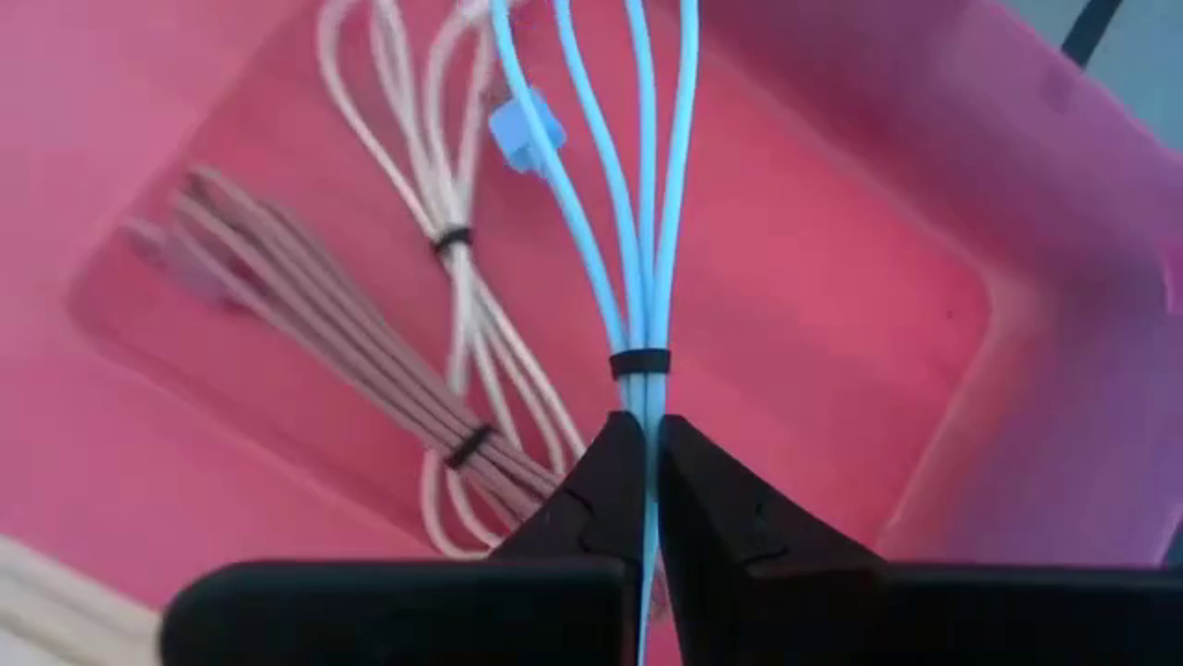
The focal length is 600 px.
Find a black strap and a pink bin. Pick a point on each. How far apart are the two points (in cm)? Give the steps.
Black strap: at (638, 361), depth: about 10.6 cm
Pink bin: at (930, 306), depth: about 20.1 cm
Gap across the image: about 10.6 cm
Depth gap = 20.1 - 10.6 = 9.5 cm
Straight-line distance = sqrt(gap across the image^2 + depth gap^2) = sqrt(10.6^2 + 9.5^2) = 14.2 cm
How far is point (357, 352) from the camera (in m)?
0.15
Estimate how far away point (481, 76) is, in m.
0.17
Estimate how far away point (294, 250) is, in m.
0.15
